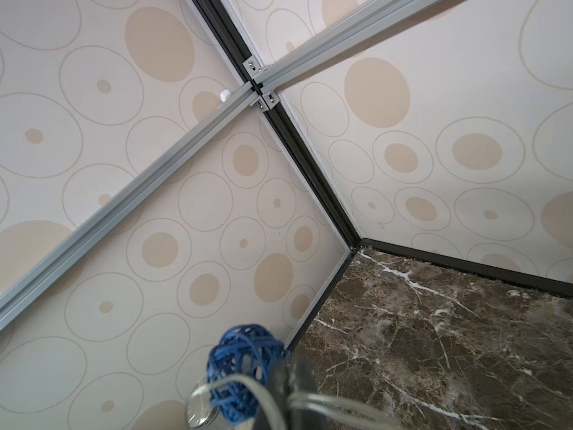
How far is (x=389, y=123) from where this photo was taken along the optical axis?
42.8 cm

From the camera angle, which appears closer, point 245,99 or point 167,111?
point 167,111

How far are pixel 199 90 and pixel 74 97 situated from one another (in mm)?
184

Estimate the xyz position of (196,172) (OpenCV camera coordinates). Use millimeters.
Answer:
(-165, -73, 503)

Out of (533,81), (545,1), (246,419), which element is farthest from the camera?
(533,81)

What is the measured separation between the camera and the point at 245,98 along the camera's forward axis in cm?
52.0

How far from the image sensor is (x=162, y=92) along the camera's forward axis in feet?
1.511

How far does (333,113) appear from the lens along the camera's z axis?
488 millimetres

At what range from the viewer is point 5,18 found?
1.148ft

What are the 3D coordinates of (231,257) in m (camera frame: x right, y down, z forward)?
(-0.111, 0.080, 0.557)

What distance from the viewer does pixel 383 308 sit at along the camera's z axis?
1.713 ft

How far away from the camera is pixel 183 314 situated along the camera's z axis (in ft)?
1.678

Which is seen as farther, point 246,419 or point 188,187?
point 188,187

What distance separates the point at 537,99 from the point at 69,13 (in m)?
0.595

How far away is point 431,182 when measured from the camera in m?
0.454

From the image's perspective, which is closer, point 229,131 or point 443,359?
point 443,359

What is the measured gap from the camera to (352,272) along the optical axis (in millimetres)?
627

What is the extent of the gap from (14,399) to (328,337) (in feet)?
1.625

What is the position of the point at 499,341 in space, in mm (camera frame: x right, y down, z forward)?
(304, 169, 384)

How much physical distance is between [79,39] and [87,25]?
2.3 centimetres

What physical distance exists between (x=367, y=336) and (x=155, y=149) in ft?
1.589

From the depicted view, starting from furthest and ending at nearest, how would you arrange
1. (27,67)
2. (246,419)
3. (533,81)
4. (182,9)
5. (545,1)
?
(182,9) → (27,67) → (533,81) → (545,1) → (246,419)

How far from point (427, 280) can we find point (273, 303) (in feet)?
1.066
